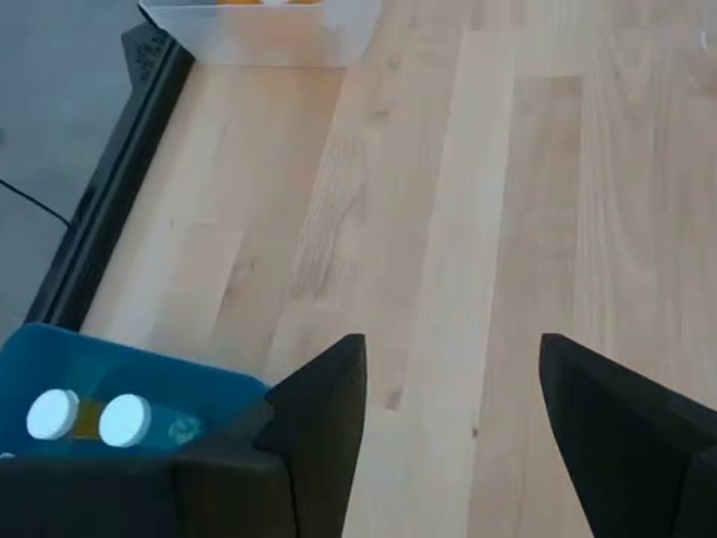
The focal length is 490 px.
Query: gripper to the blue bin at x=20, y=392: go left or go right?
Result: left
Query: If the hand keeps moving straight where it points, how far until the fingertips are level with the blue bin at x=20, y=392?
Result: 0.147 meters
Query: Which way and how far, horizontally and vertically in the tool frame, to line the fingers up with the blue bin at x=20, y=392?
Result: left 0.244 meters and down 0.109 meters
